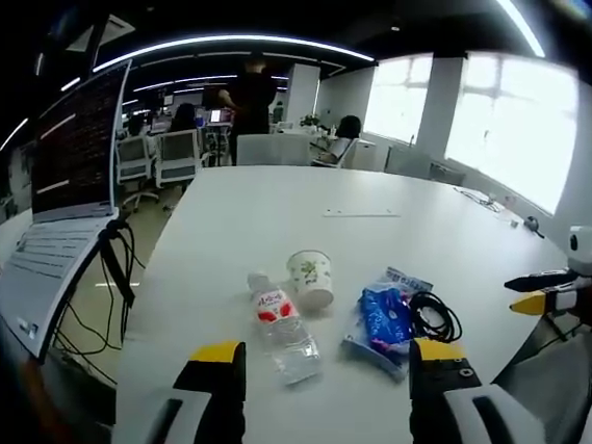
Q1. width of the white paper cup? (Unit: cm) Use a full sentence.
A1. For the white paper cup, the width is 5.9 cm.

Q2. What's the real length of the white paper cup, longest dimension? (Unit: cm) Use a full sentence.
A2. The longest side of the white paper cup is approximately 9.5 cm.

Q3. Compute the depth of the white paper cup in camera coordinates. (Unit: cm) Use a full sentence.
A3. The estimated depth of the white paper cup from the camera is 33.9 cm.

